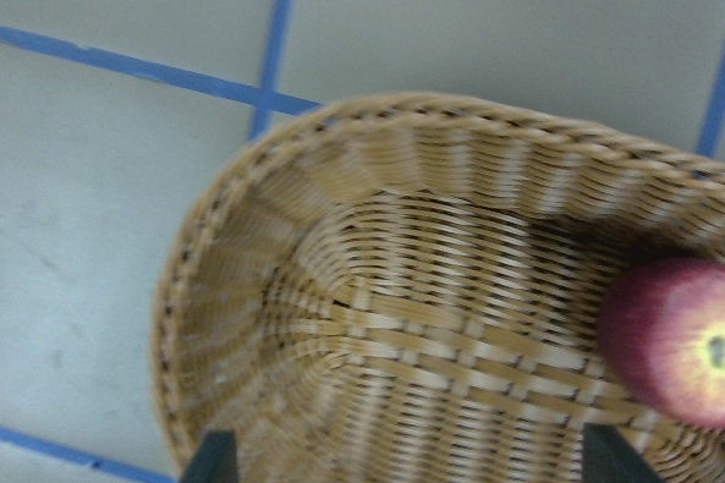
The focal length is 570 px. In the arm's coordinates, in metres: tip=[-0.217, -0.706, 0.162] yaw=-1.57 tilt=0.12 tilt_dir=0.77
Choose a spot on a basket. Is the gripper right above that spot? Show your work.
Basket: pixel (382, 287)
Where the gripper would land: (409, 335)
Gap right in the image ≈ -0.015 m
Gap up in the image ≈ 0.027 m
Image right, in the arm's axes = (cos(yaw), sin(yaw)) = (cos(-1.57), sin(-1.57)) = (0.001, -1.000)
Image up, in the arm's axes = (-sin(yaw), cos(yaw)) = (1.000, 0.001)
Move = gap right × image right + gap up × image up = -0.015 × (0.001, -1.000) + 0.027 × (1.000, 0.001) = (0.027, 0.015) m
New position = tip + move = (-0.217, -0.706) + (0.027, 0.015) = (-0.190, -0.691) m
Length of the move = √(0.027² + 0.015²) = 0.031 m
Lined up (within 0.02 m)? 0.031 ≥ 0.02, so no
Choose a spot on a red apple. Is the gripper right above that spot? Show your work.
Red apple: pixel (675, 318)
Where the gripper would land: (409, 335)
Gap right in the image ≈ 0.116 m
Gap up in the image ≈ 0.018 m
Image right, in the arm's axes = (cos(yaw), sin(yaw)) = (cos(-1.57), sin(-1.57)) = (0.001, -1.000)
Image up, in the arm's axes = (-sin(yaw), cos(yaw)) = (1.000, 0.001)
Move = gap right × image right + gap up × image up = 0.116 × (0.001, -1.000) + 0.018 × (1.000, 0.001) = (0.018, -0.116) m
New position = tip + move = (-0.217, -0.706) + (0.018, -0.116) = (-0.199, -0.822) m
Length of the move = √(0.018² + (-0.116)²) = 0.117 m
Lined up (within 0.02 m)? 0.117 ≥ 0.02, so no
